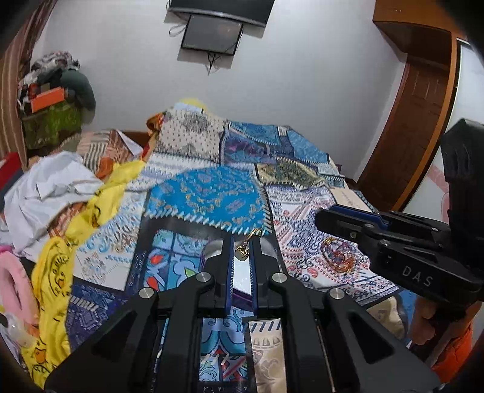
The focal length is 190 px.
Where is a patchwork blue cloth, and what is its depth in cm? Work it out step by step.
Location: (224, 198)
Endpoints: (157, 185), (267, 206)
Span in the image = √((267 - 157)² + (206 - 185)²) = 112 px
Physical span ≈ 20.9 cm
Distance from the camera = focal length · physical span / span in the image = 190 · 20.9 / 112 = 35.5 cm
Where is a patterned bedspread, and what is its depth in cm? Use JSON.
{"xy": [214, 175], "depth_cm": 41.7}
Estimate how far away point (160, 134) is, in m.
0.561
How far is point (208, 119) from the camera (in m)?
0.641
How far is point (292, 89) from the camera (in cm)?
136.2
